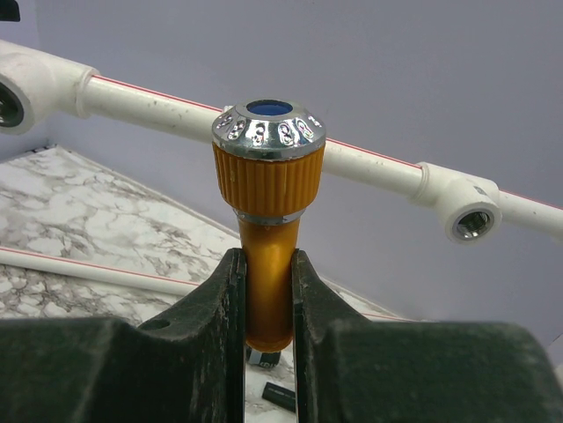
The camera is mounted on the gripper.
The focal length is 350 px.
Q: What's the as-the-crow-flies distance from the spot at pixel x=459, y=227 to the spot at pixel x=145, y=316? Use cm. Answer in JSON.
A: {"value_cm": 46.8}
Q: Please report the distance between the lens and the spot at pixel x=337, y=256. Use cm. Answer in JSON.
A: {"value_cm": 70.5}
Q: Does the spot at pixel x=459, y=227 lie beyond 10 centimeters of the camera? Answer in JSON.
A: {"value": true}
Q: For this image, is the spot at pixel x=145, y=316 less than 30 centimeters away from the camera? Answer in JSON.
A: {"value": false}
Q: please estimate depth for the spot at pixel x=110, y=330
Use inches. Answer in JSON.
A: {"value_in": 1.6}
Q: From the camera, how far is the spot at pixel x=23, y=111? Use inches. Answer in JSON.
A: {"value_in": 7.4}
